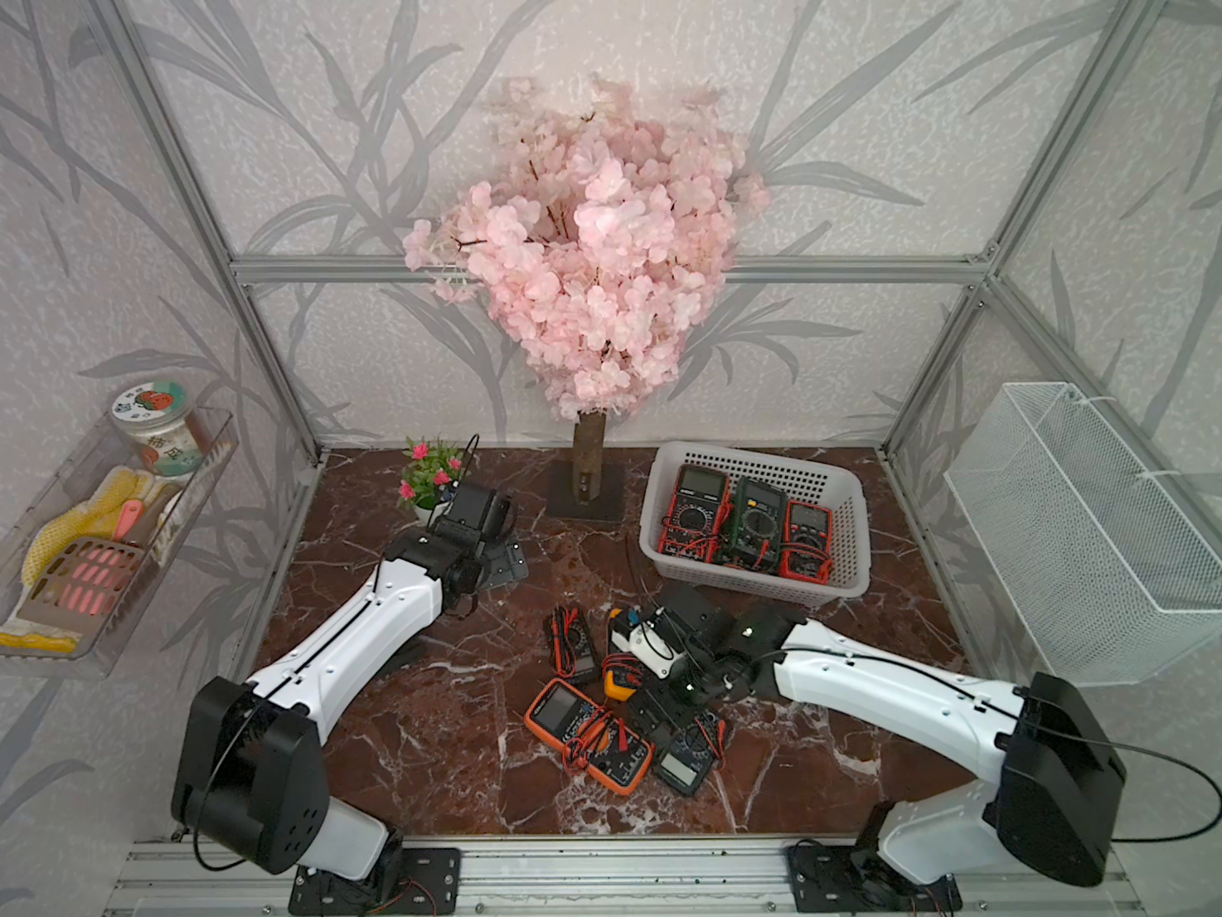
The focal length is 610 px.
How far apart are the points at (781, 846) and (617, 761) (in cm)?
23.8
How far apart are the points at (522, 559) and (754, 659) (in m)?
0.355
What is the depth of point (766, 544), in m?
0.979
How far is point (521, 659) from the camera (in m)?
0.946
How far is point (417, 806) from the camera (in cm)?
80.9
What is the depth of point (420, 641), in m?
0.961
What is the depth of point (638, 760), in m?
0.815
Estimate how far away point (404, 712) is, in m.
0.893
